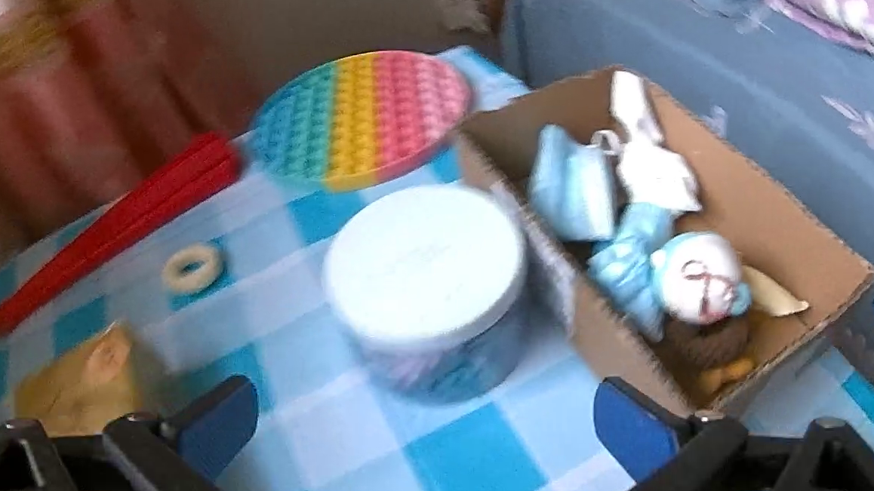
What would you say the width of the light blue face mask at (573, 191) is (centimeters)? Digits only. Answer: 5.3
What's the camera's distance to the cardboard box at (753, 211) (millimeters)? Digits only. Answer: 289
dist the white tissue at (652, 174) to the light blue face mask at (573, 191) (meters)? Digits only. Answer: 0.054
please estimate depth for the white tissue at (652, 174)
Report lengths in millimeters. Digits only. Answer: 330
